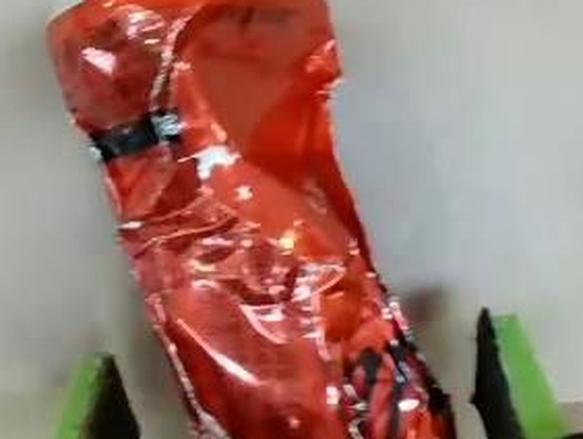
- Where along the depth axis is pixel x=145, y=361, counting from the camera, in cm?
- 16.3 cm
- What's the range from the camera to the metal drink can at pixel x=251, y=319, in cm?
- 12.7 cm
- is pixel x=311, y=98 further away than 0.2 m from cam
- no
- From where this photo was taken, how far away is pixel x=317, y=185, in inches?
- 5.1 in
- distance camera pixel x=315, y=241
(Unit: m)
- 0.126 m
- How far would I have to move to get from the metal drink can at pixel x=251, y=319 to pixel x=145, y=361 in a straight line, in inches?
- 1.8 in
